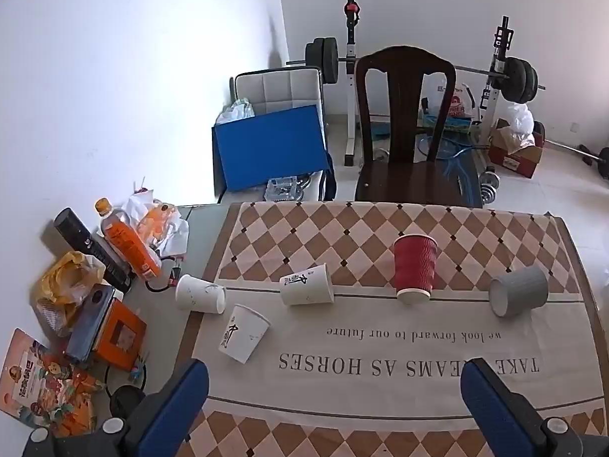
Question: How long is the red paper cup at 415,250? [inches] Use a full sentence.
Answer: The longest visible dimension of the red paper cup at 415,250 is 5.0 inches.

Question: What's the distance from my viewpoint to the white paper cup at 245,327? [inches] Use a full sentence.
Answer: In camera coordinates, the white paper cup at 245,327 has a depth of 19.5 inches.

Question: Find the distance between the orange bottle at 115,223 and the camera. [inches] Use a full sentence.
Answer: Looking through the camera, the orange bottle at 115,223 is about 19.3 inches away.

